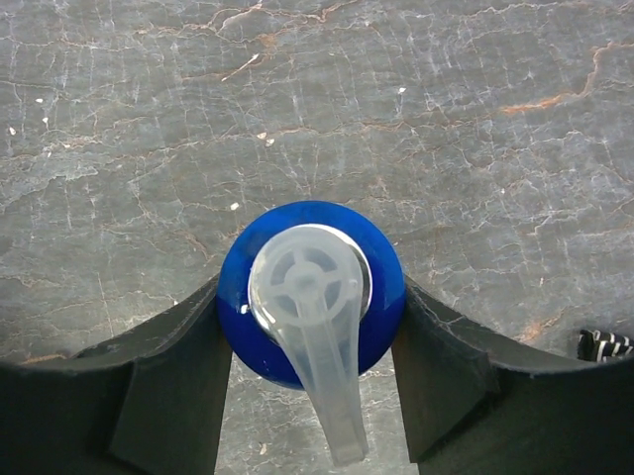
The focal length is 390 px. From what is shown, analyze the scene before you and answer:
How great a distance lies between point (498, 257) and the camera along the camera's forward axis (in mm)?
280

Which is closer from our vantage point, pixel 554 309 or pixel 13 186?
pixel 13 186

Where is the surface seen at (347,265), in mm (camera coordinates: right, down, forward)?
(8, 7, 107)

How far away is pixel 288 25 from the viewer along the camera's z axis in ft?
0.932

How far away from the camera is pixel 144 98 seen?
26.4 centimetres

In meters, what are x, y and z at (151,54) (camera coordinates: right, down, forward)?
(-0.116, -0.129, 0.268)

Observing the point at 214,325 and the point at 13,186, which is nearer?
the point at 214,325

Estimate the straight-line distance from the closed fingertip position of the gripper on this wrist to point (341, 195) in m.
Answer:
0.132

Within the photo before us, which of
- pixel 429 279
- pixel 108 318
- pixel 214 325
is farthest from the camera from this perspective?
pixel 429 279

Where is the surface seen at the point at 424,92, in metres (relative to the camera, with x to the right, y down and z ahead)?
(0.081, -0.110, 0.290)

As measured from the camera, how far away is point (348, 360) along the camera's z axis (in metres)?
0.106

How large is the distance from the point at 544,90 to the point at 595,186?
8.6 cm

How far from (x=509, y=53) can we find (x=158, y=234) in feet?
0.982

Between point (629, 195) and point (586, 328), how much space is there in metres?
0.112

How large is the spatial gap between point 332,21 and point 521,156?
0.579 feet

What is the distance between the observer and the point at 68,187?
25.0cm

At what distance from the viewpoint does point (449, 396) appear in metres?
0.078

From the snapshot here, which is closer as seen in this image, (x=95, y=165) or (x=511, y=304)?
(x=95, y=165)

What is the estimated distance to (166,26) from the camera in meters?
0.273

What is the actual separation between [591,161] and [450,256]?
0.471ft

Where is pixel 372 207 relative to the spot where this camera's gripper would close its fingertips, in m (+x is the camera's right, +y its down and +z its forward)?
(0.041, -0.039, 0.124)

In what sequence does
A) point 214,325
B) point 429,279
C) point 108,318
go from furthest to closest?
1. point 429,279
2. point 108,318
3. point 214,325

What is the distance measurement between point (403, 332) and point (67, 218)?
0.233m

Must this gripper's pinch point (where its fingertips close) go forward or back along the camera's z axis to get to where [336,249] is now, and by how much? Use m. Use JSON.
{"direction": "back", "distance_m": 0.041}

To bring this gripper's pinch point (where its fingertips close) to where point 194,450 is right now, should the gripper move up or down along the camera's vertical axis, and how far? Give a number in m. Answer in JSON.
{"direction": "down", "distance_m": 0.033}

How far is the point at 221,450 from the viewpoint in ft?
0.788

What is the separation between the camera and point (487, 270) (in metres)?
0.278
